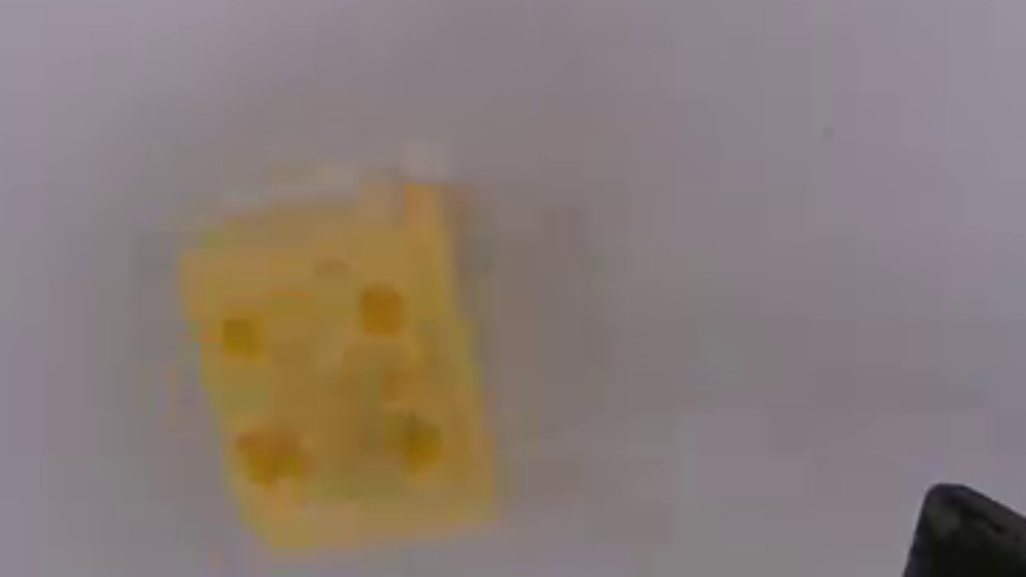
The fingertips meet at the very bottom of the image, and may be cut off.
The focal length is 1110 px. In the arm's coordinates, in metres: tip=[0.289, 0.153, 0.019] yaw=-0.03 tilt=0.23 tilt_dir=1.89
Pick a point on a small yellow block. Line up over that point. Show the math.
Small yellow block: pixel (334, 366)
Spot straight below the gripper: (395, 380)
Offset right in the picture ≈ -0.007 m
Offset up in the picture ≈ 0.001 m
Picture right, in the arm's axes = (cos(yaw), sin(yaw)) = (cos(-0.03), sin(-0.03)) = (1.000, -0.030)
Picture up, in the arm's axes = (-sin(yaw), cos(yaw)) = (0.030, 1.000)
Move = offset right * picture right + offset up * picture up = -0.007 * (1.000, -0.030) + 0.001 * (0.030, 1.000) = (-0.007, 0.001) m
Goal = tip + move = (0.289, 0.153) + (-0.007, 0.001) = (0.282, 0.154) m
Distance to move = sqrt((-0.007)^2 + 0.001^2) = 0.007 m
Lined up before moving (within 0.02 m)? 0.007 < 0.02, so yes
